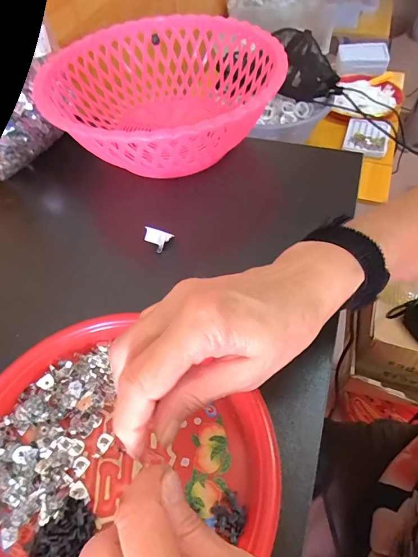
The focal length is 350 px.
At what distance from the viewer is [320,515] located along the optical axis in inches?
14.50

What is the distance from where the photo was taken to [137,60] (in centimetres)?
55.5

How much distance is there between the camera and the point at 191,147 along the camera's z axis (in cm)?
39.3

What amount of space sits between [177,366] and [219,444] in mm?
148

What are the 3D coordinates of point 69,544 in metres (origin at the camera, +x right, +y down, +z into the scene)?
(-0.096, 0.183, 0.244)

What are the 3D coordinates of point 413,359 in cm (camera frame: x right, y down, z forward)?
(33.8, 13.4, 58.7)

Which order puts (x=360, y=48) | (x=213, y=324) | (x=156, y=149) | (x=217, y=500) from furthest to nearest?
1. (x=360, y=48)
2. (x=156, y=149)
3. (x=217, y=500)
4. (x=213, y=324)

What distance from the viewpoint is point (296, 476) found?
0.27 meters

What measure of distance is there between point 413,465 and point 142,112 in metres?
0.57

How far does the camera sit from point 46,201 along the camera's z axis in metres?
0.54

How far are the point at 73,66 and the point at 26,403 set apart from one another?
451 millimetres

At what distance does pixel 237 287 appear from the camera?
0.18 meters

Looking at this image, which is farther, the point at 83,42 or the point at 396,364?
the point at 396,364

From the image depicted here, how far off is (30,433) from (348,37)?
1.86 meters

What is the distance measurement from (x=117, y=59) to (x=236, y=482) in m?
0.58

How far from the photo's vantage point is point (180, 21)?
0.53 m

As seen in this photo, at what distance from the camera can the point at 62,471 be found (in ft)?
0.89

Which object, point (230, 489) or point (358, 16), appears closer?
point (230, 489)

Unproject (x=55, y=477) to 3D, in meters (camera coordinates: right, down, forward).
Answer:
(-0.114, 0.148, 0.264)

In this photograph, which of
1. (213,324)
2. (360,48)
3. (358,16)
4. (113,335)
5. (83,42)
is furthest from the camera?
(358,16)

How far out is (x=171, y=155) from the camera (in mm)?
399

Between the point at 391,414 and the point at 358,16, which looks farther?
the point at 358,16

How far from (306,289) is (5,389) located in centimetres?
26.7
